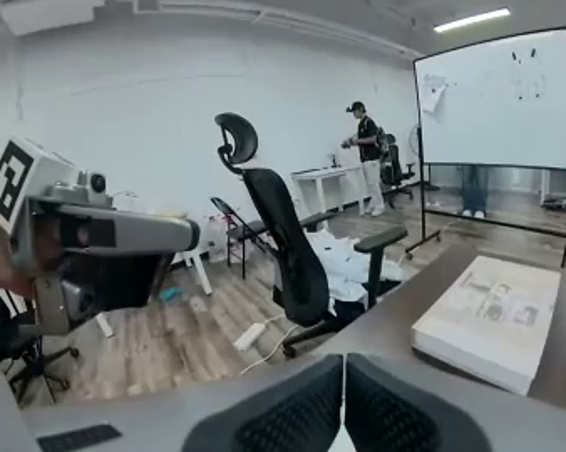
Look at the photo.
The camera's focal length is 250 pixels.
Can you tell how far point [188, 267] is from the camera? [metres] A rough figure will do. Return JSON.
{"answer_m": 3.02}
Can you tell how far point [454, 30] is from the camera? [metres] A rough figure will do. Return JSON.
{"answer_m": 3.35}
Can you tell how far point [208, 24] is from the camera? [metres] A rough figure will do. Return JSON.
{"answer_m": 2.72}
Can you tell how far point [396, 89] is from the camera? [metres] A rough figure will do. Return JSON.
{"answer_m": 4.32}
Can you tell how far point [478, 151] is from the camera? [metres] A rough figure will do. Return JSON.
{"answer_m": 1.43}
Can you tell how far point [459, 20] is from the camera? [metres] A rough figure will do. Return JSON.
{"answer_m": 2.53}
